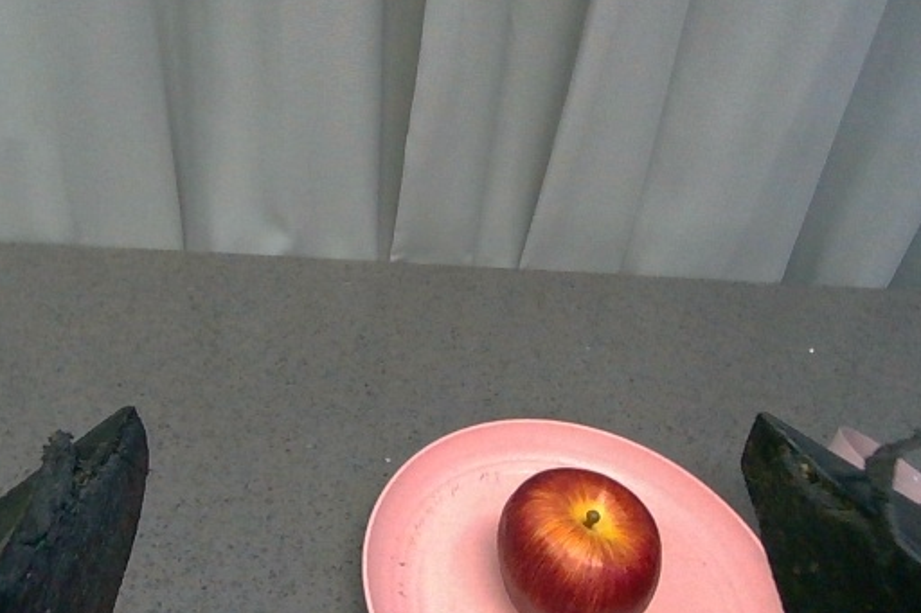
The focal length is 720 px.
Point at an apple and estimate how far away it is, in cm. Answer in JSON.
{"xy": [580, 543], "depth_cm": 33.8}
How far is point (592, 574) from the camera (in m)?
0.331
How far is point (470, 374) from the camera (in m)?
0.558
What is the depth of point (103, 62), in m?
0.590
